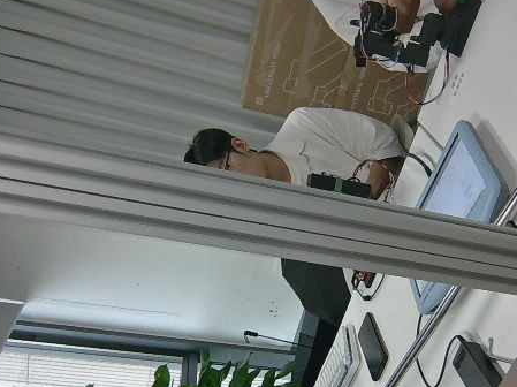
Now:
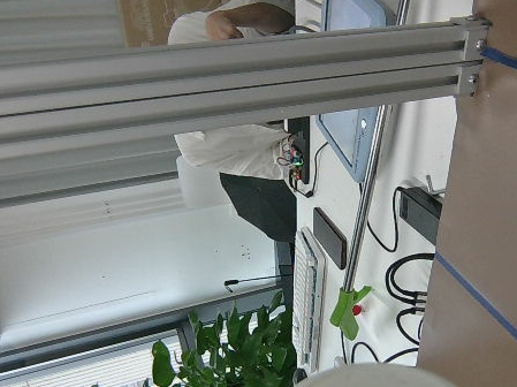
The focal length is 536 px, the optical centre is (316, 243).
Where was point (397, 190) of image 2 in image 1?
[457, 338]
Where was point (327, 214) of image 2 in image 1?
[378, 324]
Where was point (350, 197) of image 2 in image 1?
[406, 319]
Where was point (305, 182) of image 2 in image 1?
[367, 285]
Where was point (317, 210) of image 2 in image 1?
[369, 315]
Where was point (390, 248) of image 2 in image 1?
[431, 385]
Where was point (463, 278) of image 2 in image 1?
out of view
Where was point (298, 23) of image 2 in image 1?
[412, 151]
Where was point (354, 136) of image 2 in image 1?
hidden
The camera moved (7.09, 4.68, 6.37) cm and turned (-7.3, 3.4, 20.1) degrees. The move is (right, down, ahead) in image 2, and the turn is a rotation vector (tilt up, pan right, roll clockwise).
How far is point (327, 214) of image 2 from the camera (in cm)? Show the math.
In image 1: (378, 324)
Lens distortion: small
Corrected for the turn = (378, 324) rotated by (7.3, -3.4, -20.1) degrees = (358, 236)
Parallax in x = 358 - 327 = 31 px
Pixels from centre = 358 - 316 = 42 px
Depth = (focal length * move right - pixels from centre * move ahead) / parallax = (536 * 7.09 - 42 * 6.37) / 31 = (3800.24 - 267.54) / 31 = 3532.7 / 31 = 114.0 cm
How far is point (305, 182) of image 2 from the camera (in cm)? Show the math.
In image 1: (367, 285)
Lens distortion: small
Corrected for the turn = (367, 285) rotated by (7.3, -3.4, -20.1) degrees = (335, 203)
Parallax in x = 335 - 305 = 30 px
Pixels from centre = 335 - 316 = 19 px
Depth = (focal length * move right - pixels from centre * move ahead) / parallax = (536 * 7.09 - 19 * 6.37) / 30 = (3800.24 - 121.03) / 30 = 3679.21 / 30 = 122.6 cm
